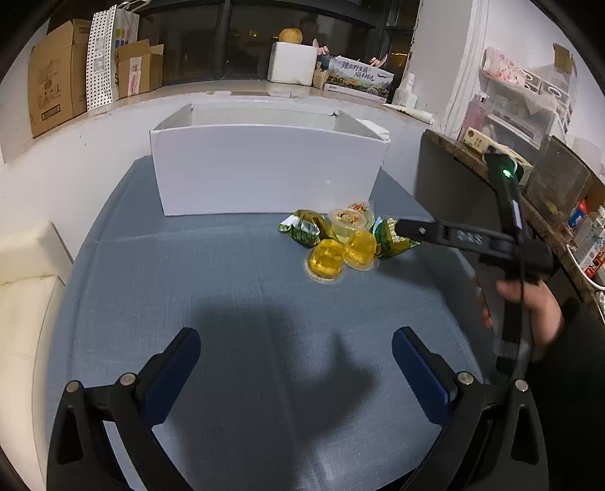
nearer item, the blue-grey table at column 227, row 302 vs the dark wooden shelf at column 473, row 159: The blue-grey table.
nearer item, the point at column 129, row 138 vs the red-printed lid at column 350, row 219: The red-printed lid at column 350, row 219.
nearer item, the point at column 461, row 180 vs the white open box at column 265, row 178: The white open box at column 265, row 178.
